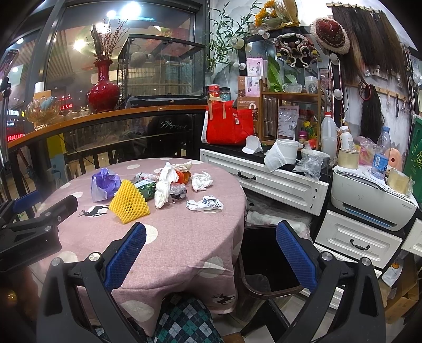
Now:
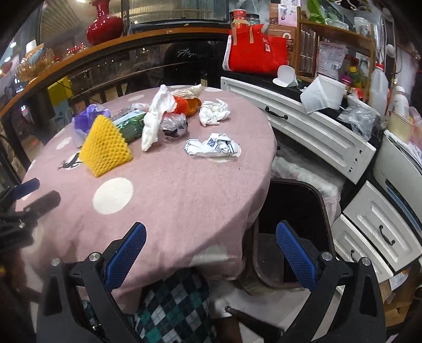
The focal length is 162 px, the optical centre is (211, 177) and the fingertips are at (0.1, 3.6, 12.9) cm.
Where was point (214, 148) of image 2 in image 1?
[207, 204]
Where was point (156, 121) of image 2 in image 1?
[167, 188]
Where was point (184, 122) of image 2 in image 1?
[184, 189]
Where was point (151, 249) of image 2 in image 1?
[179, 260]
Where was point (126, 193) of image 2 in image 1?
[153, 233]
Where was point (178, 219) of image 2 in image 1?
[192, 244]
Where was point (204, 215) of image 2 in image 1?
[207, 240]
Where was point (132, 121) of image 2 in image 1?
[146, 187]
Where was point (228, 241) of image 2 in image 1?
[223, 255]
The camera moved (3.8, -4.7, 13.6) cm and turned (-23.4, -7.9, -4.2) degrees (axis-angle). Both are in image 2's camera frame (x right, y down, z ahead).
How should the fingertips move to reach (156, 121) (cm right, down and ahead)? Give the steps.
Match in image 1: (167, 188)
Lens distortion: too large to triangulate
Depth by eye: about 23.8 cm
Right of the camera: about -8.8 cm
Down from the camera: about -9.0 cm
From the fingertips = (right, down, depth) - fingertips = (-8.8, -9.0, 23.8) - (0.1, 3.6, 12.9) = (-8.9, -12.6, 10.9) cm
Between the fingers? no
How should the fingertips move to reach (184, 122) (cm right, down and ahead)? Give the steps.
Match in image 1: (184, 189)
Lens distortion: small
Corrected for the turn = (184, 189) rotated by (23.4, 7.9, 4.2) degrees = (208, 120)
Shift in x = 208 - 184 = 24 px
Pixels from centre = 208 - 211 = -3 px
Depth = (focal length * move right - pixels from centre * move ahead) / shift = (162 * 3.8 - (-3) * 13.6) / 24 = (615.6 - (-40.8)) / 24 = 656.4 / 24 = 27.3 cm
Right of the camera: about -4.8 cm
Down from the camera: about -9.8 cm
From the fingertips = (right, down, depth) - fingertips = (-4.8, -9.8, 27.3) - (0.1, 3.6, 12.9) = (-4.9, -13.4, 14.4) cm
Between the fingers? no
